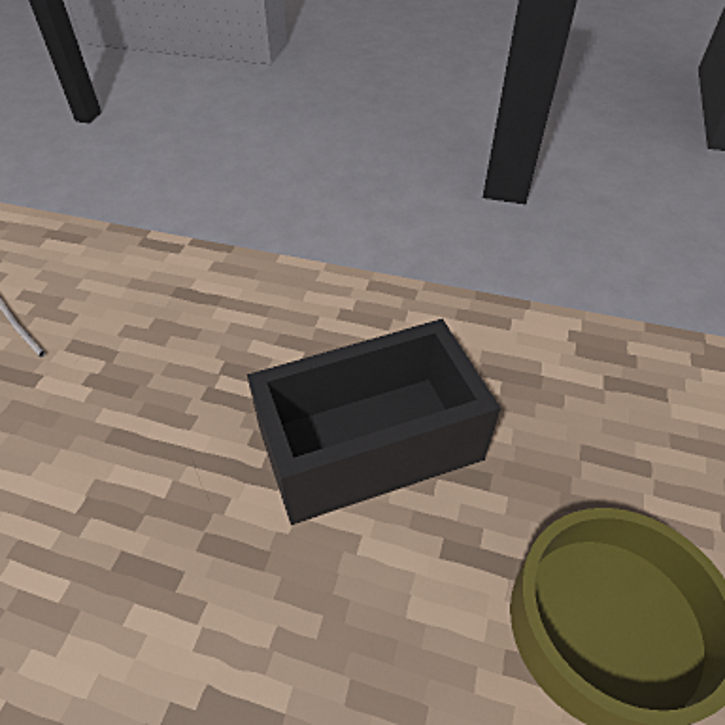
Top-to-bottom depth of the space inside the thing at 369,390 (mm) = 38
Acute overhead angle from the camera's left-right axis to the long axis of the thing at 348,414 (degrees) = 21
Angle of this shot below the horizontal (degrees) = 51
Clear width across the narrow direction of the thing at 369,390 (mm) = 44
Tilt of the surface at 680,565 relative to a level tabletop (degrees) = 90
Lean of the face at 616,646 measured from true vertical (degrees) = 90
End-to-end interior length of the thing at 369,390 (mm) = 87
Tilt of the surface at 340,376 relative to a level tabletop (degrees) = 90
